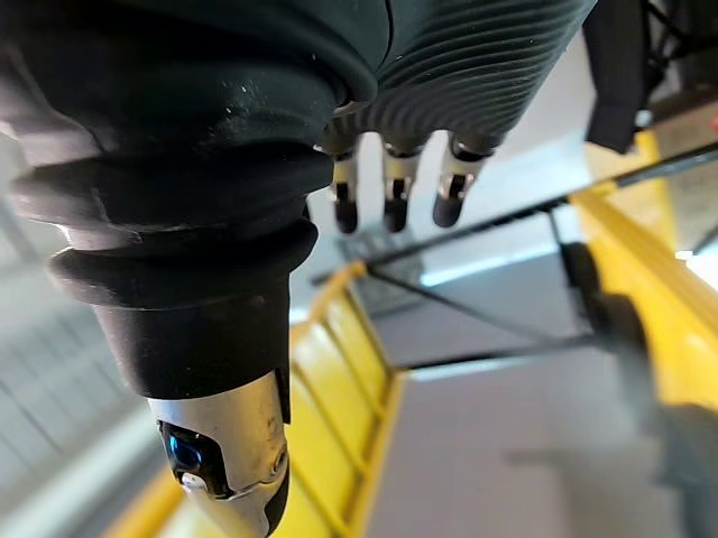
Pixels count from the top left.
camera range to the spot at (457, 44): 2.9 inches
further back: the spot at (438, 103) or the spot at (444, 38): the spot at (438, 103)
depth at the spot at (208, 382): 2.9 inches
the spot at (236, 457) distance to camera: 3.3 inches
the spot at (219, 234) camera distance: 2.4 inches
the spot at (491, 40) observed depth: 2.9 inches
